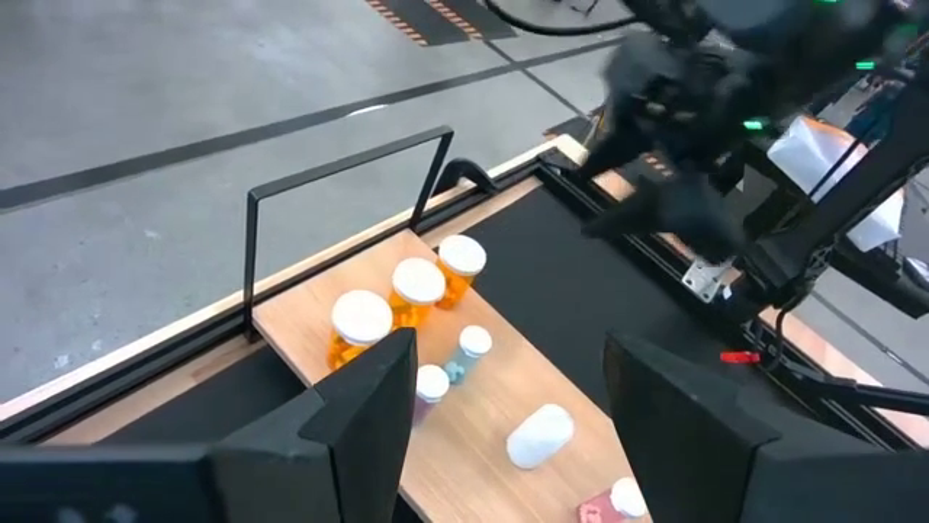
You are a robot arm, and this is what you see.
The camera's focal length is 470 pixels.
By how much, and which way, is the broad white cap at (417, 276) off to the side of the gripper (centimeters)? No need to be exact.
It comes to 5cm left.

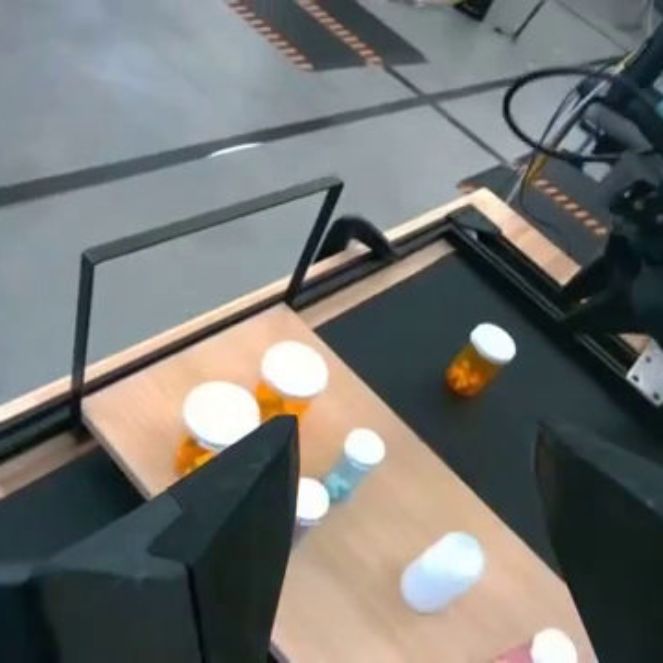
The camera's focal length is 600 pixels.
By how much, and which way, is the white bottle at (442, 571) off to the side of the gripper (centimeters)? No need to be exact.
It comes to 4cm right.

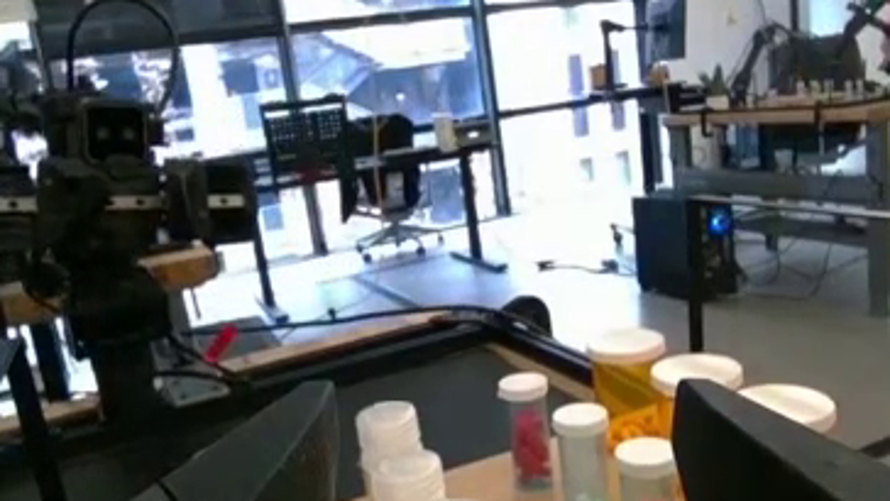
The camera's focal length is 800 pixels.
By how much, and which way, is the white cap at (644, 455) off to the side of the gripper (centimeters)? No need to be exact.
It comes to 8cm right.

